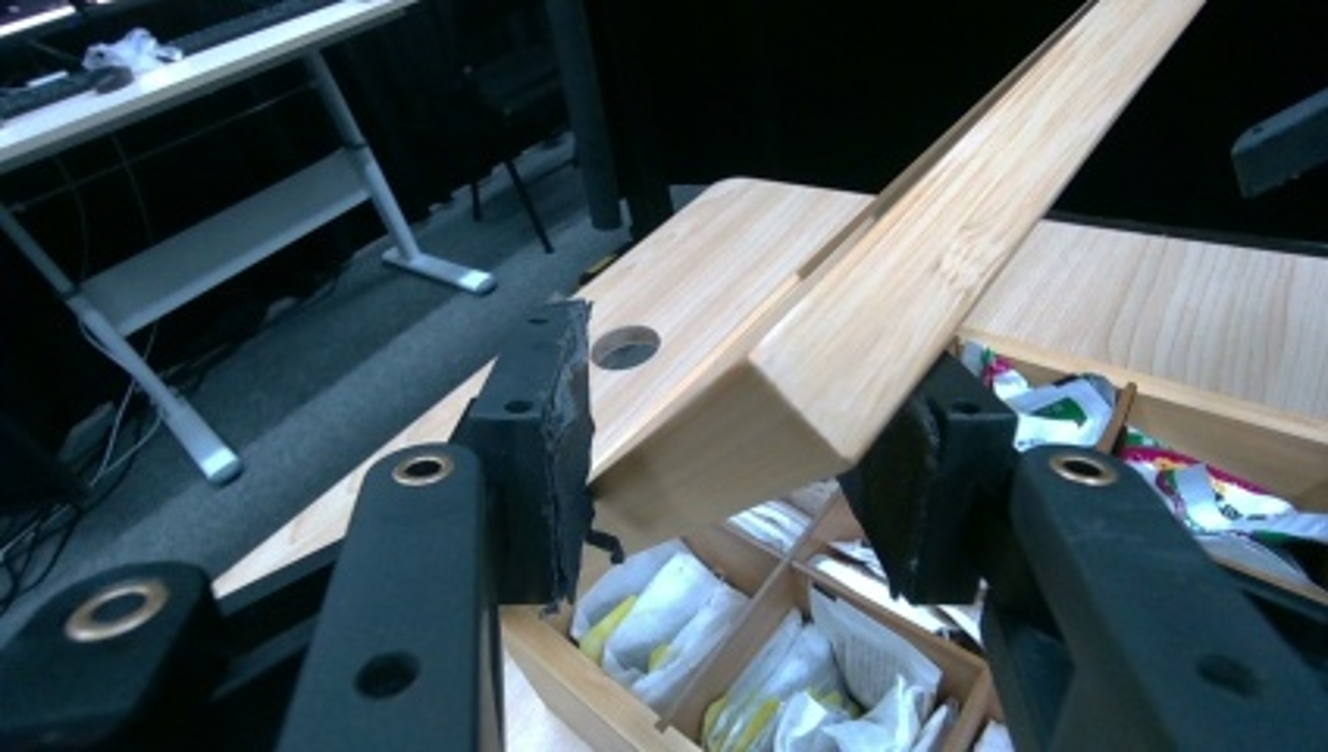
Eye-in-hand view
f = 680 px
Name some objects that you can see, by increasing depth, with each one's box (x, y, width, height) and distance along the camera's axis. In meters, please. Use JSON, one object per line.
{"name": "tea bag packet", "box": [808, 586, 132, 128], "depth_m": 0.223}
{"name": "tea bag packet", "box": [630, 586, 119, 125], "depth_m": 0.227}
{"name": "tea bag packet", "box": [1118, 426, 210, 160], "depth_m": 0.230}
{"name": "tea bag packet", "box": [705, 611, 141, 141], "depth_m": 0.235}
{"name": "tea bag packet", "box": [808, 555, 150, 81], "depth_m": 0.239}
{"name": "tea bag packet", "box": [730, 498, 81, 57], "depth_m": 0.265}
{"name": "tea bag packet", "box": [570, 539, 116, 125], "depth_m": 0.265}
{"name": "tea bag packet", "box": [601, 548, 123, 138], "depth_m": 0.269}
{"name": "tea bag packet", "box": [1005, 376, 110, 75], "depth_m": 0.270}
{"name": "wooden compartment box", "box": [216, 179, 1112, 570], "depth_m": 0.369}
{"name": "white desk", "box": [0, 0, 495, 483], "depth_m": 1.612}
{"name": "black chair", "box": [460, 0, 107, 254], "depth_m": 1.911}

